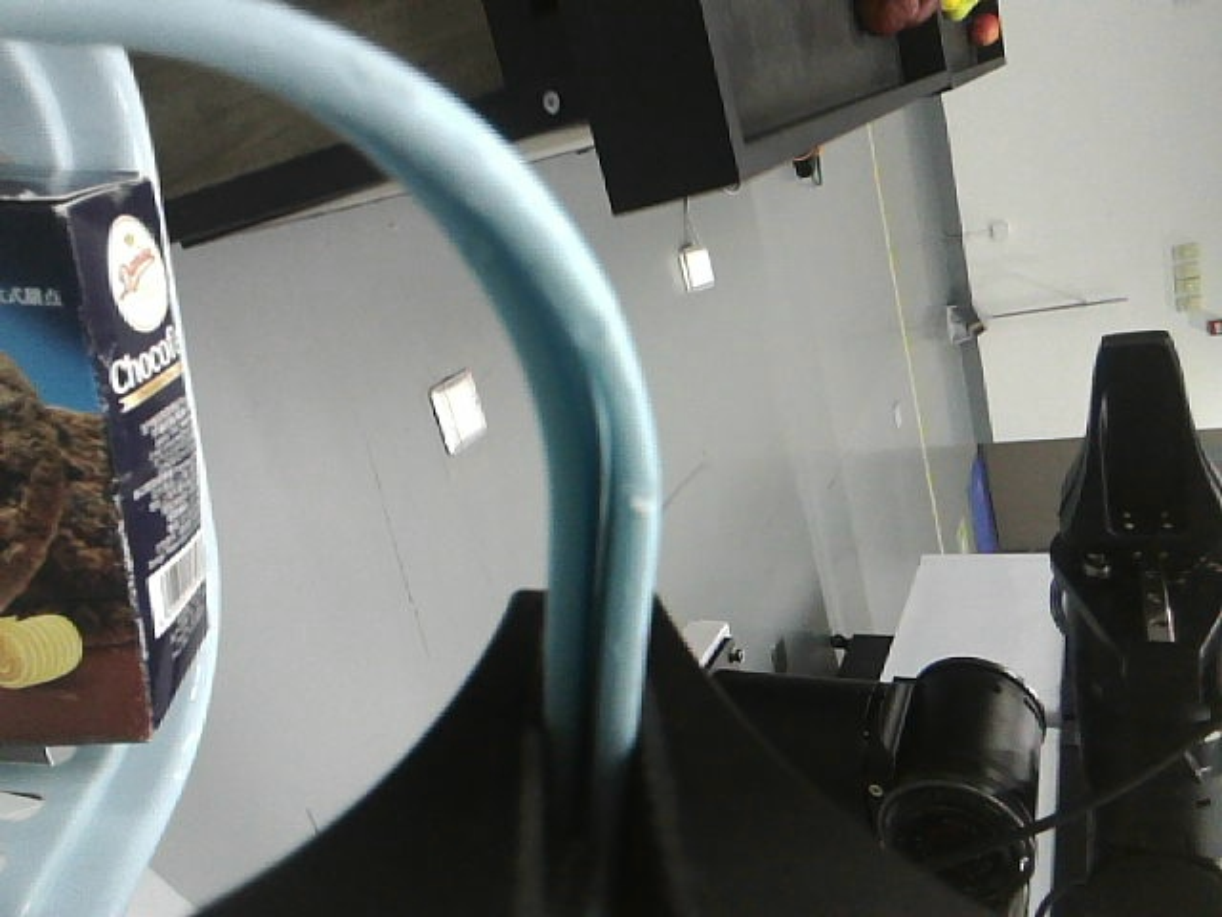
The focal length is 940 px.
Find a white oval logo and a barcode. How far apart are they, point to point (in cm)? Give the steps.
White oval logo: pixel (134, 256), depth ≈ 18.8 cm
Barcode: pixel (172, 587), depth ≈ 20.2 cm
Offset across the image ≈ 6.8 cm
Depth offset = 20.2 - 18.8 = 1.4 cm
Distance = √(offset across the image² + depth offset²) = √(6.8² + 1.4²) = 6.9 cm
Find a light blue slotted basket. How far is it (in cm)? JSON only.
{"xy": [541, 276], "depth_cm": 7.9}
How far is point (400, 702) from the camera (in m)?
1.376
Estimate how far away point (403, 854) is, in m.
0.062
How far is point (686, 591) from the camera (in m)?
2.229
